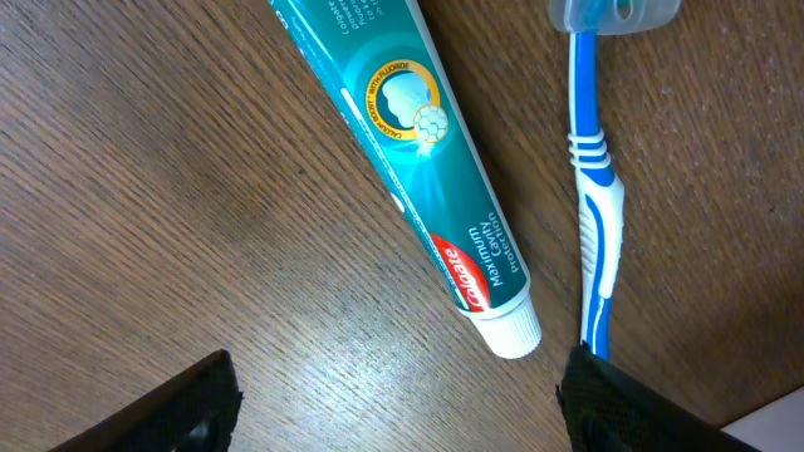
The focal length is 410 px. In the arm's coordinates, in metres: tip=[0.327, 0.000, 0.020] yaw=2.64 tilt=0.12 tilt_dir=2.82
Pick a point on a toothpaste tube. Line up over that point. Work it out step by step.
Toothpaste tube: pixel (415, 163)
Spot straight below the gripper: (388, 294)
Gap right in the picture ≈ 0.005 m
Gap up in the picture ≈ 0.046 m
Picture right, in the arm's axes = (cos(yaw), sin(yaw)) = (cos(2.64), sin(2.64)) = (-0.877, 0.481)
Picture up, in the arm's axes = (-sin(yaw), cos(yaw)) = (-0.481, -0.877)
Move = gap right × picture right + gap up × picture up = 0.005 × (-0.877, 0.481) + 0.046 × (-0.481, -0.877) = (-0.027, -0.038) m
Target = tip + move = (0.327, 0.000) + (-0.027, -0.038) = (0.300, -0.038) m
Length of the move = √((-0.027)² + (-0.038)²) = 0.047 m
Lined up to begin with (within 0.02 m)? 0.047 ≥ 0.02, so no
